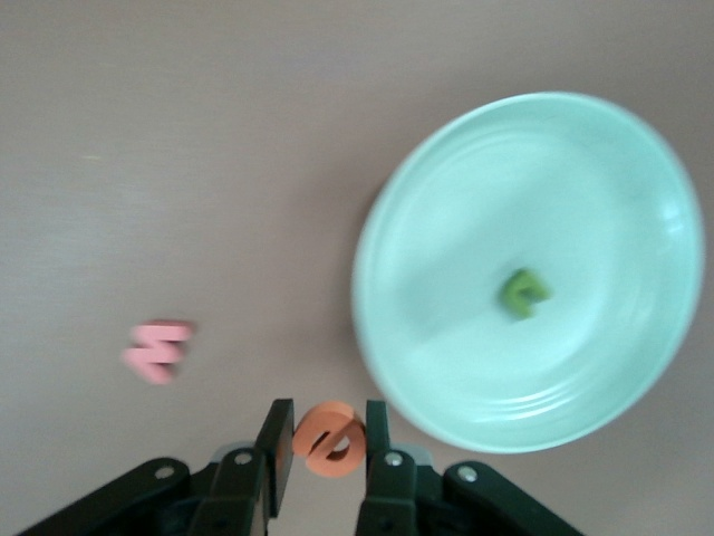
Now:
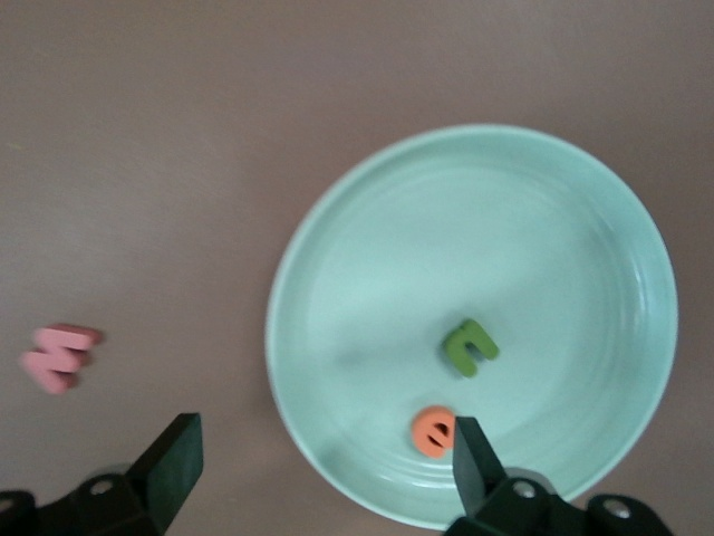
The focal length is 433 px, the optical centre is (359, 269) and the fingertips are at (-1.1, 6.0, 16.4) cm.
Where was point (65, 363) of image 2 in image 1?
[163, 355]
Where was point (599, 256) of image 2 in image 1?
[626, 199]
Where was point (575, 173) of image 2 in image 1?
[602, 129]
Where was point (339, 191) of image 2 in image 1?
[412, 168]
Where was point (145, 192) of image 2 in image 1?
[218, 191]
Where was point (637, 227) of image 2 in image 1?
[658, 170]
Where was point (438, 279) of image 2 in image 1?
[492, 237]
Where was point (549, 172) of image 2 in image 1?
[579, 130]
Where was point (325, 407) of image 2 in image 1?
[408, 355]
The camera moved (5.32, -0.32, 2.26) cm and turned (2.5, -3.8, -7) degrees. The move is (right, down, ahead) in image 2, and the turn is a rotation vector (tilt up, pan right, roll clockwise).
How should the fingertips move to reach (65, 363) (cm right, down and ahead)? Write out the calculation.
Match in image 1: (163, 355)
Lens distortion: small
Corrected for the turn = (163, 355) rotated by (-2.5, 3.8, 7) degrees = (185, 350)
Shift in x = 185 − 65 = 120 px
Pixels from centre = 185 − 359 = -174 px
Depth = (focal length × move right − pixels from centre × move ahead) / shift = (433 × 5.32 − (-174) × 2.26) / 120 = (2303.56 − (-393.24)) / 120 = 2696.8 / 120 = 22.5 cm
Right of the camera ≈ -15.5 cm
Down from the camera ≈ 4.9 cm
Offset = (right, down, depth) − fingertips = (-15.5, 4.9, 22.5) − (-1.1, 6.0, 16.4) = (-14.4, -1.1, 6.1) cm
Between the fingers? no
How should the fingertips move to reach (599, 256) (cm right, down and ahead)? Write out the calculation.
Match in image 1: (626, 199)
Lens distortion: small
Corrected for the turn = (626, 199) rotated by (-2.5, 3.8, 7) degrees = (672, 252)
Shift in x = 672 − 599 = 73 px
Pixels from centre = 672 − 359 = 313 px
Depth = (focal length × move right − pixels from centre × move ahead) / shift = (433 × 5.32 − 313 × 2.26) / 73 = (2303.56 − 707.38) / 73 = 1596.18 / 73 = 21.9 cm
Right of the camera = (x − centre x) × depth / focal length = (599 − 359) × 21.9 / 433 = 12.1 cm
Down from the camera = (y − centre y) × depth / focal length = (256 − 269) × 21.9 / 433 = -0.7 cm
Offset = (right, down, depth) − fingertips = (12.1, -0.7, 21.9) − (-1.1, 6.0, 16.4) = (13.2, -6.7, 5.5) cm
Between the fingers? no
